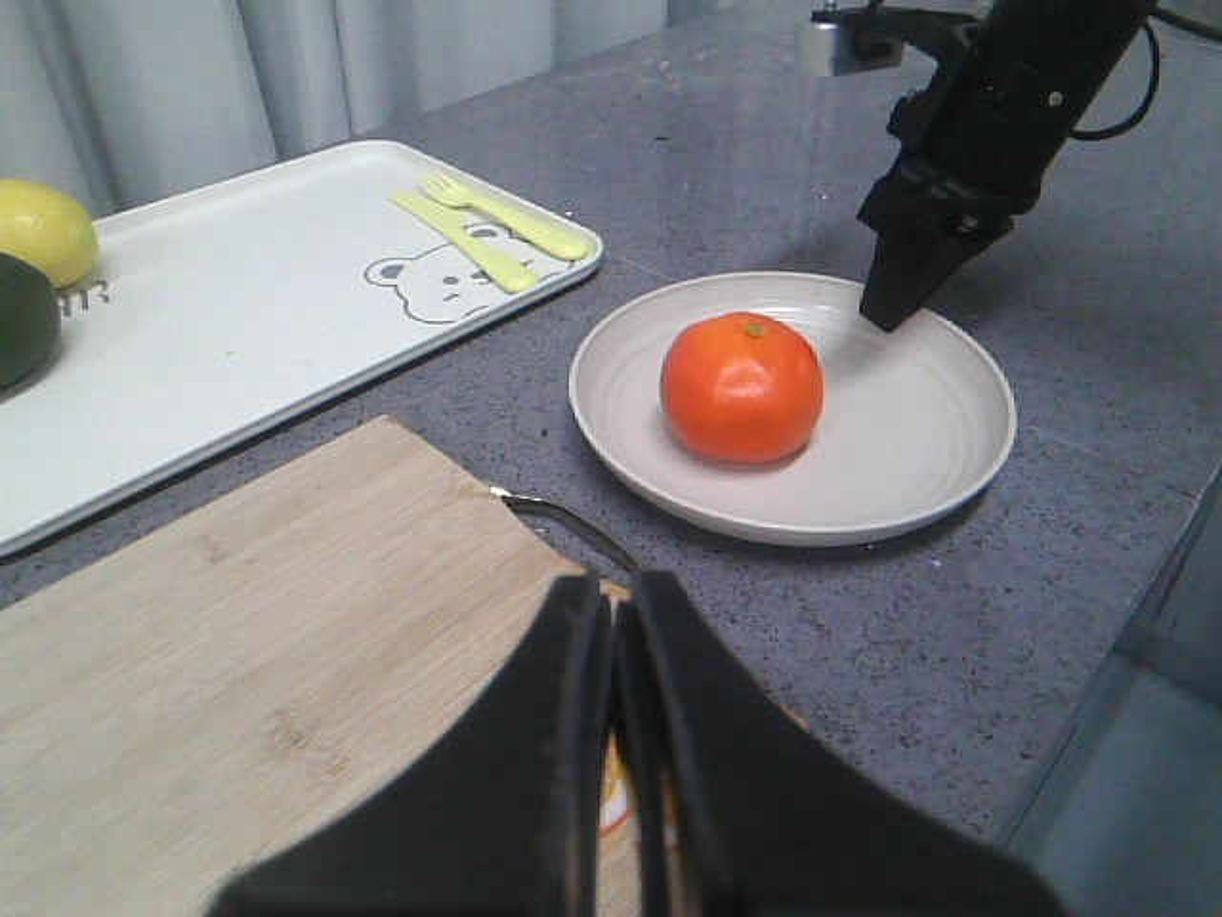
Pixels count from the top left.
If the robot grabbed at the view's centre and missed the plate near <913, 434>, on which side of the plate near <913, 434> did that attempt land, left or right? left
If each half of the frame held a separate inventory, which half's inventory, right or left, would contain the plate near <913, 434>? right
Would swinging the camera right bring the tray near <256, 295> closer to the middle of the image? no
